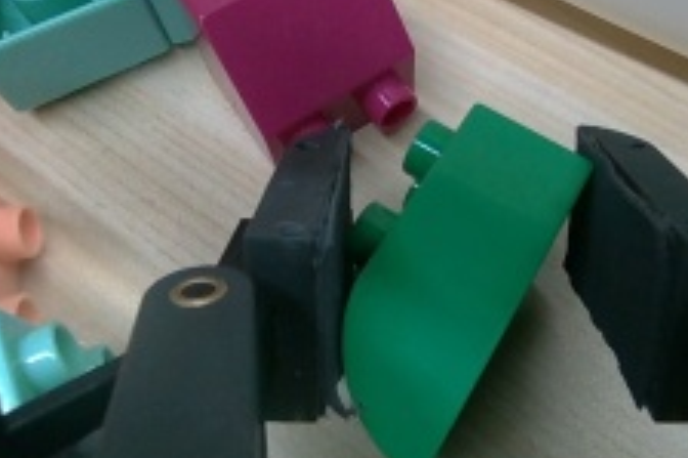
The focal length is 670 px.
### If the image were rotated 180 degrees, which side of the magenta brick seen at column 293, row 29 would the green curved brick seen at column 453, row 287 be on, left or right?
left

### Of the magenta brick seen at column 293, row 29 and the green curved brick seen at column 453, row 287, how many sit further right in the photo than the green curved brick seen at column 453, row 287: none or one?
none

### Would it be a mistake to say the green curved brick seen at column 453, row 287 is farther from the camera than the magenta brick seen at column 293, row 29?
yes

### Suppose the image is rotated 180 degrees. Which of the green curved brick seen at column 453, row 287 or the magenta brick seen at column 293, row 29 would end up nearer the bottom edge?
the magenta brick

